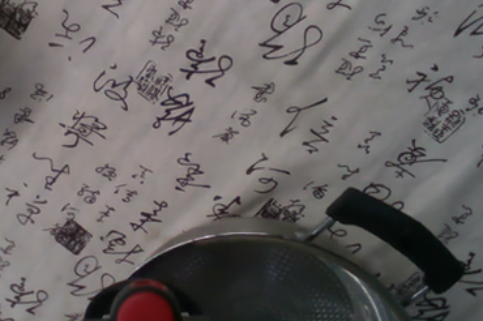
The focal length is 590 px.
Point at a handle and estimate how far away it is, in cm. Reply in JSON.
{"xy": [358, 210], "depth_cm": 42.5}
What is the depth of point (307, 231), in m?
0.47
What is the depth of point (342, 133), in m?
0.52
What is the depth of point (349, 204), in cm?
42.7
